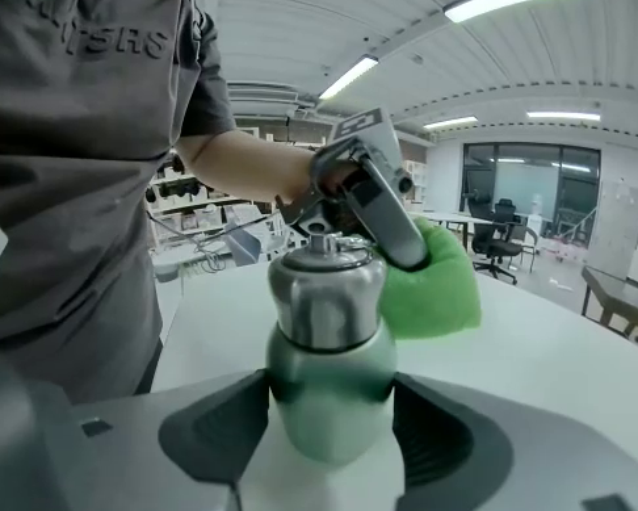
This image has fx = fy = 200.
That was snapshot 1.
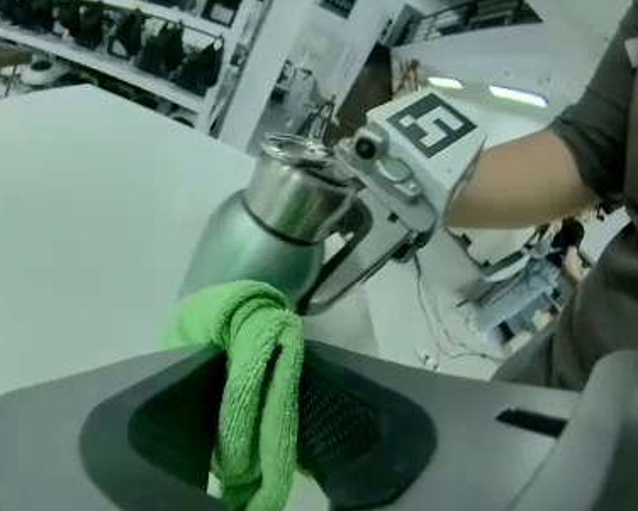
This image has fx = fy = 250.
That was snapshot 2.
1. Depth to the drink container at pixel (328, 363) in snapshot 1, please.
The drink container at pixel (328, 363) in snapshot 1 is at a depth of 7.0 cm.
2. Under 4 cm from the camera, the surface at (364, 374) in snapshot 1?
No.
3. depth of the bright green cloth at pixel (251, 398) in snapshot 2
The distance from the camera to the bright green cloth at pixel (251, 398) in snapshot 2 is 8.5 cm.
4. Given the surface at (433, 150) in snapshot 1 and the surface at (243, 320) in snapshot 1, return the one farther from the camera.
Between the surface at (433, 150) in snapshot 1 and the surface at (243, 320) in snapshot 1, the more distant from the lens is the surface at (433, 150) in snapshot 1.
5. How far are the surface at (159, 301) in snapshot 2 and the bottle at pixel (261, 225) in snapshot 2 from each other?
In the real scene, the surface at (159, 301) in snapshot 2 and the bottle at pixel (261, 225) in snapshot 2 are separated by 11.2 cm, point to point.
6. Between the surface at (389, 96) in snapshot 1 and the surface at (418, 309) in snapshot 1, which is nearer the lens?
The nearer to the camera, of the surface at (418, 309) in snapshot 1 and the surface at (389, 96) in snapshot 1, is the surface at (418, 309) in snapshot 1.
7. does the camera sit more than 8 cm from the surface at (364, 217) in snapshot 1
Yes.
